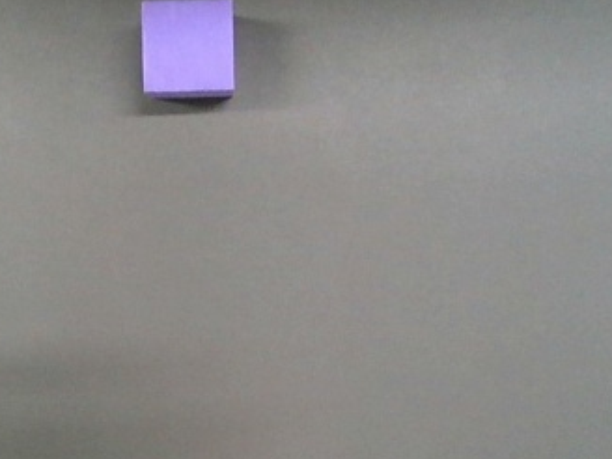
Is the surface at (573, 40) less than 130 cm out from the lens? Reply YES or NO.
YES
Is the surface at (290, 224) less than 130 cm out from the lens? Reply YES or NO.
YES
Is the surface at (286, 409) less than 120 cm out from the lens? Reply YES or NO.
YES
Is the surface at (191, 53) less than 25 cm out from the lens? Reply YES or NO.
NO
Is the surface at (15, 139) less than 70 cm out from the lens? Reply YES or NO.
YES
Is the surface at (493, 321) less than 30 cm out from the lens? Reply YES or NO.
NO
